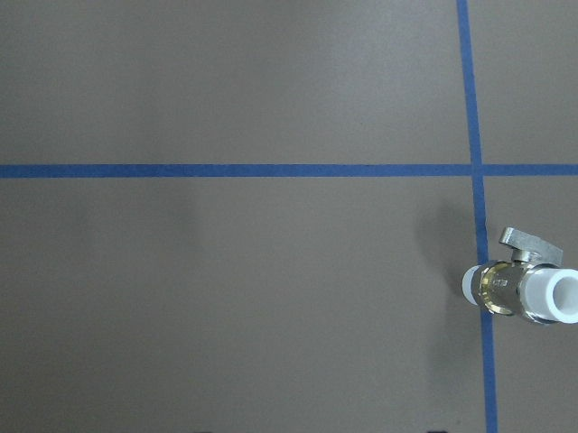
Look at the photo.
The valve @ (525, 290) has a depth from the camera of 270 mm.
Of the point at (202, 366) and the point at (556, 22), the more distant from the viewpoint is the point at (556, 22).
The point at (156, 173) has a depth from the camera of 325 mm.
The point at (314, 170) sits 339 mm from the camera.
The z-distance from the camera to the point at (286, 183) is 336 mm.
